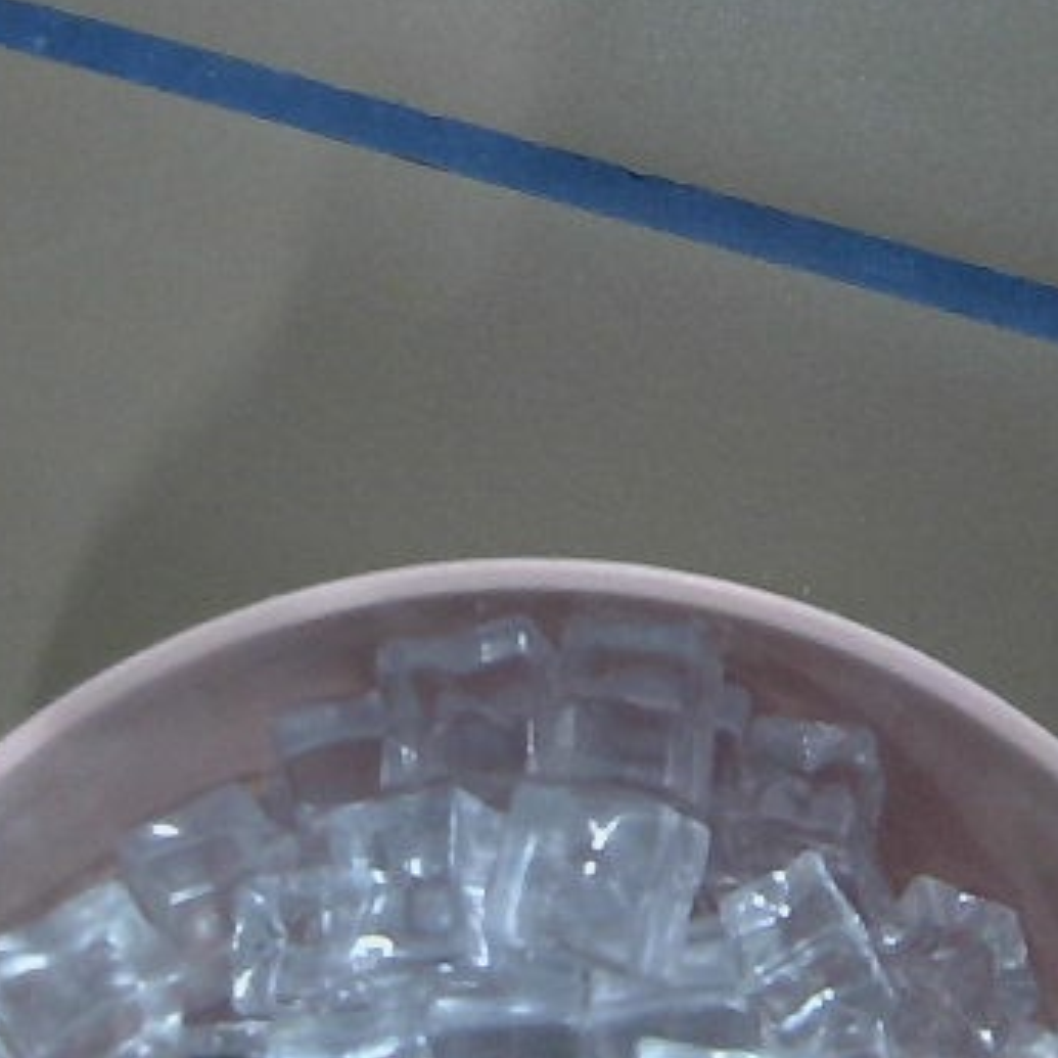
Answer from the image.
the ice at [596, 875] - width: 3 cm
